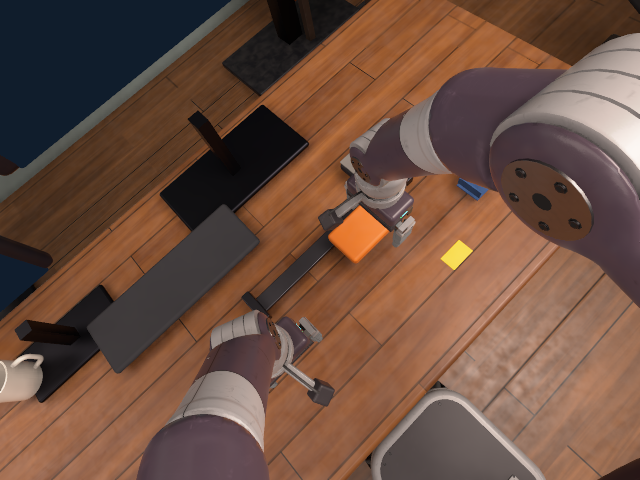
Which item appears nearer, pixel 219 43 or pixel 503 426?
pixel 503 426

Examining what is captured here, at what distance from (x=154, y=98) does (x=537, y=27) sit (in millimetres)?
2099

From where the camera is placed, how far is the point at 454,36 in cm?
104.5

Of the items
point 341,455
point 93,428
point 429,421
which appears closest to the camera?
point 341,455

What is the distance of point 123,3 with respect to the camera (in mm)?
545

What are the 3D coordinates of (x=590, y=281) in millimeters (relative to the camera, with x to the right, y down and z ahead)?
(1061, 163, 1472)

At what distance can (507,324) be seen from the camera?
4.812 ft

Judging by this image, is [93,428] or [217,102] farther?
[217,102]

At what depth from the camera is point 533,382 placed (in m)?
1.386

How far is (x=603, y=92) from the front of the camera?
0.535ft

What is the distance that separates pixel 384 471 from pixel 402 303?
2.170 ft

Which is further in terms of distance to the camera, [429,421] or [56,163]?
[56,163]

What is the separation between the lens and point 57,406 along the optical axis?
86.4 cm

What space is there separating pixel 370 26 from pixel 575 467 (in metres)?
1.590

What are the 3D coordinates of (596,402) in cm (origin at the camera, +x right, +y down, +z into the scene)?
(98.3, 57.8, 133.5)

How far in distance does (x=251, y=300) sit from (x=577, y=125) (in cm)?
74.9

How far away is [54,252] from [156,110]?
3.057ft

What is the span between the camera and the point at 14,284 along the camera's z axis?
661 mm

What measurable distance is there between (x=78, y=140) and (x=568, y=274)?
100.79 inches

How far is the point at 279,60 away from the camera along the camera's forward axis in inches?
81.23

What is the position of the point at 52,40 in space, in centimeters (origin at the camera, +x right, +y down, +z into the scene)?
(-36.7, -27.4, 51.5)

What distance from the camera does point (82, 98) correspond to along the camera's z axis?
1.943 ft

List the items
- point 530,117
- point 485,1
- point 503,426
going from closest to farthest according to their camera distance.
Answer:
point 530,117
point 503,426
point 485,1
